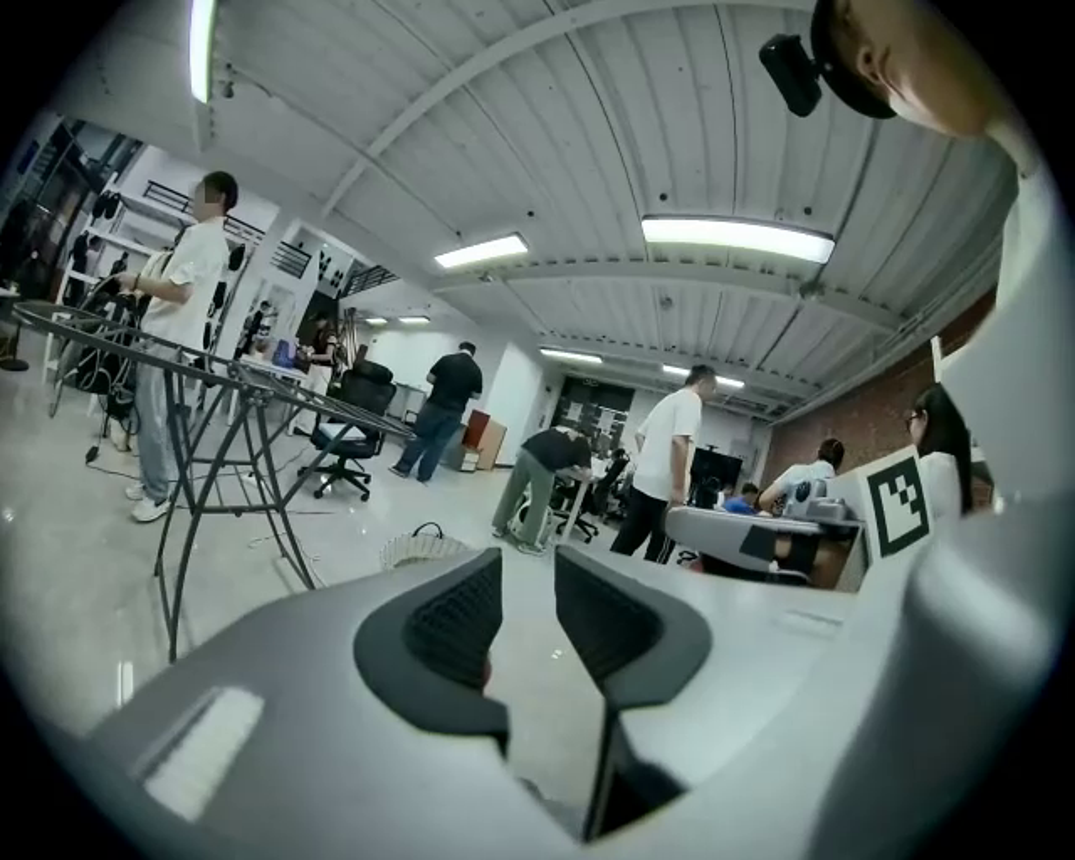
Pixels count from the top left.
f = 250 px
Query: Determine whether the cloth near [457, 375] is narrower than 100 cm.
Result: yep
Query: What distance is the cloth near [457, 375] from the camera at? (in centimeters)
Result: 273.0 cm
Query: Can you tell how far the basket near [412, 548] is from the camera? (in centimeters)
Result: 101.1 cm
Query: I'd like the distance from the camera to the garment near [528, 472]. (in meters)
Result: 1.983 m
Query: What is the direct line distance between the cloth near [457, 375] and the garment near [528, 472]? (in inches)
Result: 56.1 in
